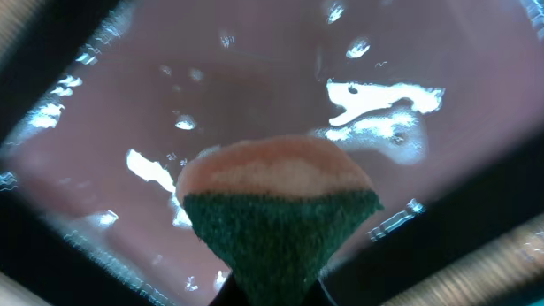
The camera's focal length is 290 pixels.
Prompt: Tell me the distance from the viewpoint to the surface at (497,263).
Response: 17.1 cm

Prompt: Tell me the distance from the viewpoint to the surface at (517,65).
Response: 12.6 cm

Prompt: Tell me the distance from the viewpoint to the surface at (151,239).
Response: 16.7 cm

